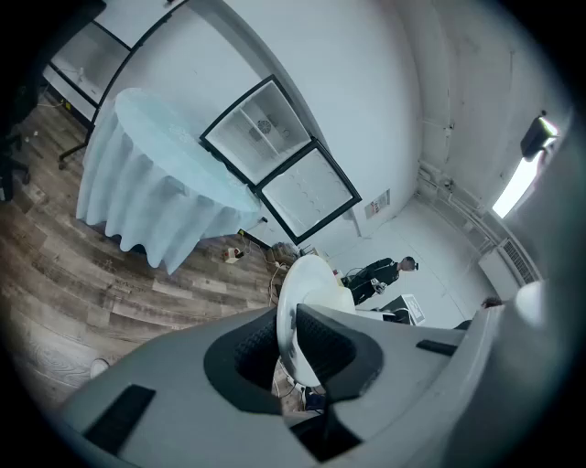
The distance from the camera to point (x=422, y=235) is seven feet.
In this image, the depth of point (x=380, y=263) is roughly six feet.
From the viewpoint of this photo, point (x=354, y=159) is five feet away.
Relative to the camera, point (x=257, y=260) sits at a depth of six feet.
Between the plate @ (x=308, y=294) and point (x=332, y=260), the one lying at greater depth is point (x=332, y=260).
